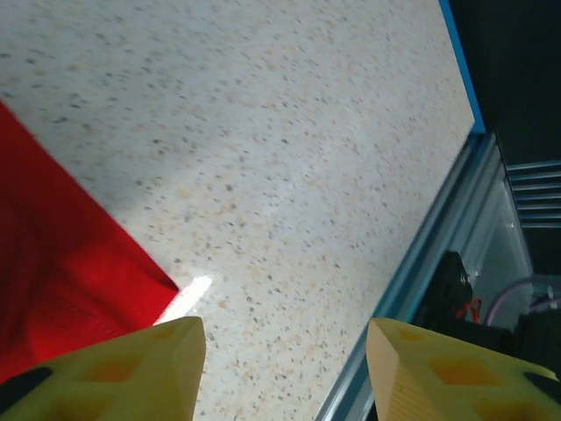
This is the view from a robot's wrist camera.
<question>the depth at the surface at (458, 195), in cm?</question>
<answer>I'd estimate 39.9 cm.</answer>
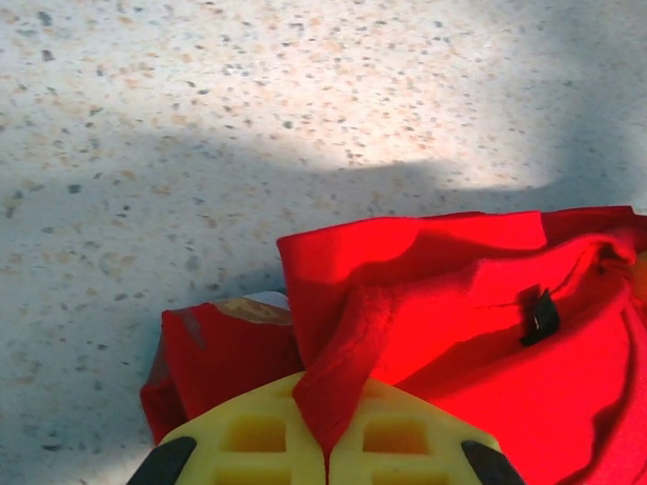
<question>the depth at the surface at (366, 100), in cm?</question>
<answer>I'd estimate 17.2 cm.</answer>
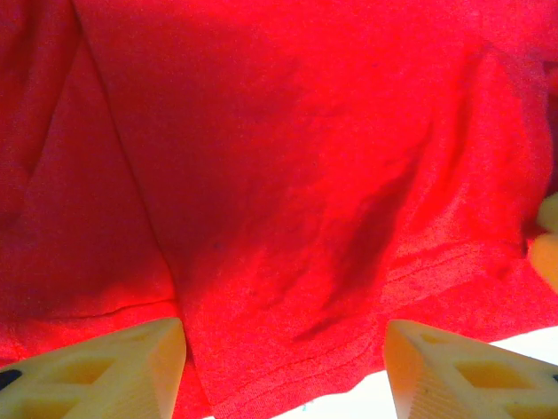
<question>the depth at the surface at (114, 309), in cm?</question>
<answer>I'd estimate 11.6 cm.</answer>
